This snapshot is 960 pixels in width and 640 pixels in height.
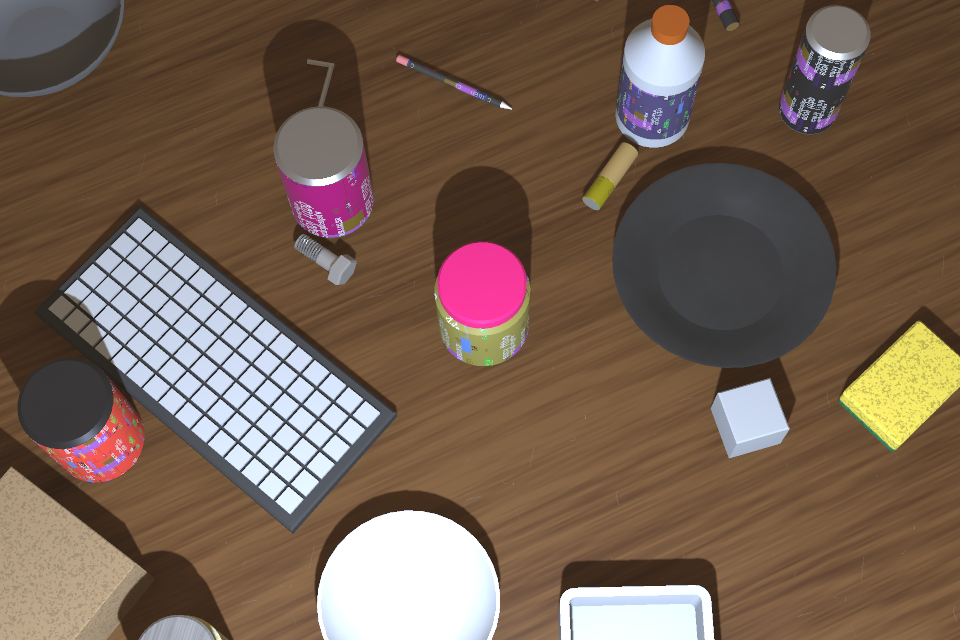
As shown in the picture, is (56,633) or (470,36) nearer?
(56,633)

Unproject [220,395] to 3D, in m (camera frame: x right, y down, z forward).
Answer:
(-0.218, 0.063, 1.189)

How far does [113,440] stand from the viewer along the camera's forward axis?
1.12 m

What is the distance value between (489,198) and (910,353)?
1.264 feet

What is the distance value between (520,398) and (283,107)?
0.35 meters

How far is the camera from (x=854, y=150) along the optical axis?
1.28 metres

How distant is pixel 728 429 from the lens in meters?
1.15

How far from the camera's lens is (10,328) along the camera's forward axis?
1.23 meters

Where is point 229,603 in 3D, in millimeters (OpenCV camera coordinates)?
(-201, 228, 1141)

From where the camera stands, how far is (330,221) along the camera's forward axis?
122.0 cm

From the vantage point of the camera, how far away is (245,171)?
1281mm

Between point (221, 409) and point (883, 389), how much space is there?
0.55 meters

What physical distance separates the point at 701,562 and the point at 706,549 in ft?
0.04

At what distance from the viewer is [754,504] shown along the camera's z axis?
1.16 m

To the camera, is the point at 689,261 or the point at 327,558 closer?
the point at 327,558

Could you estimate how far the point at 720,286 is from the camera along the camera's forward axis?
1.23m

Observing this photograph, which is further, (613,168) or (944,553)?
(613,168)
